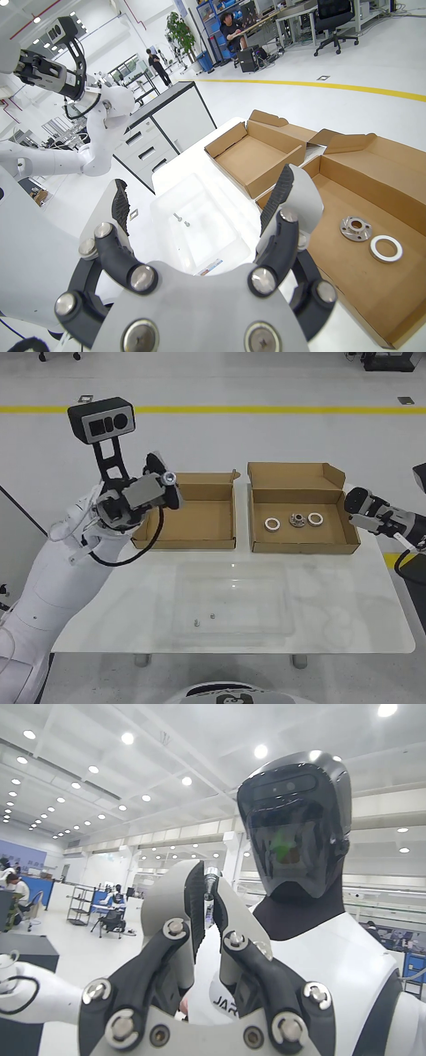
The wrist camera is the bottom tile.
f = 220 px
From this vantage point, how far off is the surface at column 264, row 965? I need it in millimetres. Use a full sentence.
The distance from the camera to the surface at column 264, row 965 is 81 mm.
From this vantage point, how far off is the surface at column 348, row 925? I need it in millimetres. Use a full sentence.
The distance from the camera to the surface at column 348, row 925 is 329 mm.
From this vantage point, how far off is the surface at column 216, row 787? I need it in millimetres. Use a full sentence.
The distance from the camera to the surface at column 216, row 787 is 5612 mm.
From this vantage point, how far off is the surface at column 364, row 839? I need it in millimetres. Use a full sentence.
The distance from the camera to the surface at column 364, row 839 is 5437 mm.
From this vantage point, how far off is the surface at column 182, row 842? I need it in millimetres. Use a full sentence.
The distance from the camera to the surface at column 182, row 842 is 7595 mm.
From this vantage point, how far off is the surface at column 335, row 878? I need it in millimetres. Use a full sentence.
The distance from the camera to the surface at column 335, row 878 is 364 mm.
